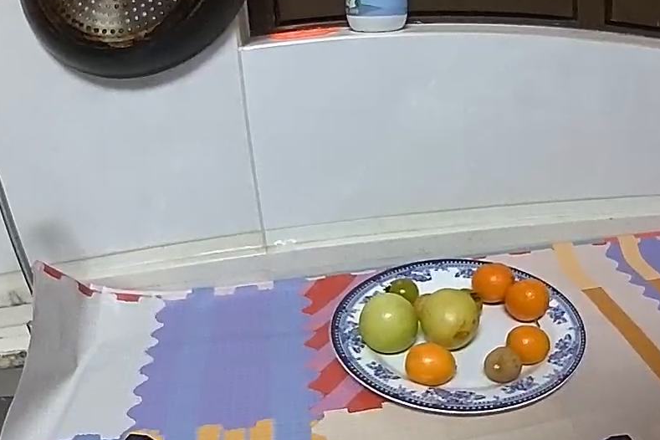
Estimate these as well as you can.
Operator: Suppose the image were accidentally flipped horizontally. Would the brown kiwi then show up to the right or left of the green apple?
Robot: left
Operator: If the blue-patterned plate near (560, 370) were dragged vertically to the bottom of the photo, would the bottom-left quarter contain it?
Robot: no
Operator: Suppose a toy car drives from the brown kiwi straight to the photo's right side. Does it have to cross the middle of the photo?
Robot: no
